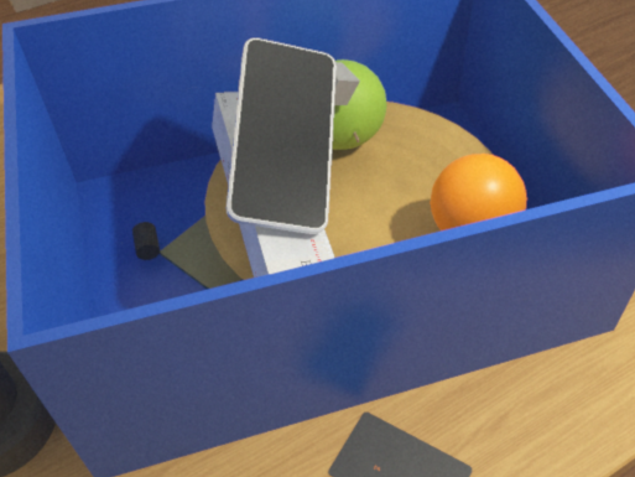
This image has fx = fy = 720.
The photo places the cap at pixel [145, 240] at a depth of 60.6 cm.
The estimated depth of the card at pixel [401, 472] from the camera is 49.4 cm.
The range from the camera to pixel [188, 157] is 69.5 cm.
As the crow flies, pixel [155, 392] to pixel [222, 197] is 20.0 cm.
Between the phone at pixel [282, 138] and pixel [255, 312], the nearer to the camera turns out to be pixel [255, 312].
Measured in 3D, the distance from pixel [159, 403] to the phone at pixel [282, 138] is 19.7 cm.
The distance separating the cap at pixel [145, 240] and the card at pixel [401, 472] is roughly 27.9 cm.
